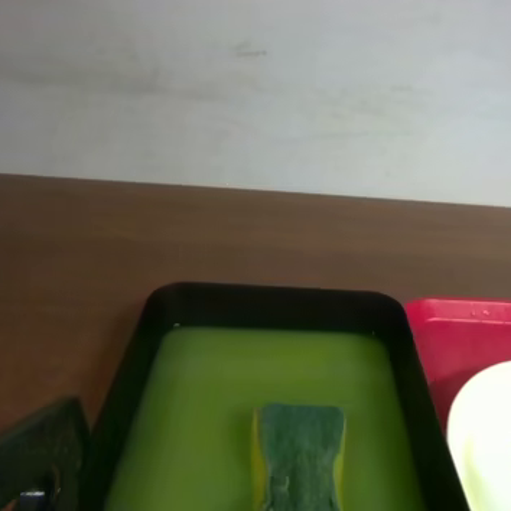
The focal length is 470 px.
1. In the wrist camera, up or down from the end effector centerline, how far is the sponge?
down: 131 mm
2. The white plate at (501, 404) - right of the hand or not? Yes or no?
yes
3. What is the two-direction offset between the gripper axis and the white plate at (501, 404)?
right: 123 mm; down: 162 mm
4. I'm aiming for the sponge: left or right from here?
left
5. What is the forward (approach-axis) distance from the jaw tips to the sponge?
approx. 119 mm
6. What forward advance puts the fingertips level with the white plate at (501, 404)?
approx. 170 mm
